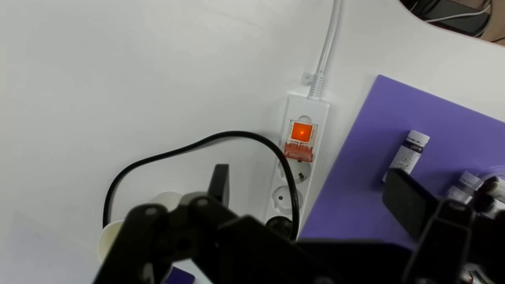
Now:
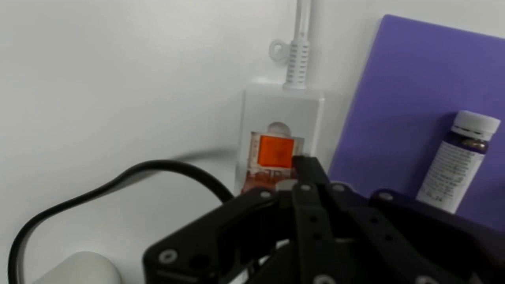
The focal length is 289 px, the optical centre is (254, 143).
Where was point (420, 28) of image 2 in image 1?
[396, 82]
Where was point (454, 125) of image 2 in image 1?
[407, 137]
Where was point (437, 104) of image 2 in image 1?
[400, 124]
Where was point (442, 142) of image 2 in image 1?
[401, 146]
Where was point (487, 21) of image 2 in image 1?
[430, 84]
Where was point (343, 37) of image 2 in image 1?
[355, 80]
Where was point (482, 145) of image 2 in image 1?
[420, 148]
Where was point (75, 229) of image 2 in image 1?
[161, 175]
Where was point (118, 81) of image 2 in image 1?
[218, 83]
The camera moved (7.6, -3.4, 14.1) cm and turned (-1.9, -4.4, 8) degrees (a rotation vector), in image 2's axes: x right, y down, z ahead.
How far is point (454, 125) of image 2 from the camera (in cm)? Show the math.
In image 1: (407, 137)
Lens distortion: small
Without the rotation = (407, 137) rotated by (1.9, 4.4, -8) degrees = (434, 103)
Disparity in y = 103 - 125 = -22 px
Pixels from centre = 103 - 143 = -40 px
Depth = (focal length * move down - pixels from centre * move ahead) / disparity = (289 * (-3.4) - (-40) * 14.1) / (-22) = (-982.6 - (-564)) / (-22) = -418.6 / (-22) = 19.0 cm
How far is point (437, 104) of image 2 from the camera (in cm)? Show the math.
In image 1: (400, 124)
Lens distortion: small
Without the rotation = (400, 124) rotated by (1.9, 4.4, -8) degrees = (425, 91)
Disparity in y = 91 - 104 = -13 px
Pixels from centre = 91 - 143 = -52 px
Depth = (focal length * move down - pixels from centre * move ahead) / disparity = (289 * (-3.4) - (-52) * 14.1) / (-13) = (-982.6 - (-733.2)) / (-13) = -249.4 / (-13) = 19.2 cm
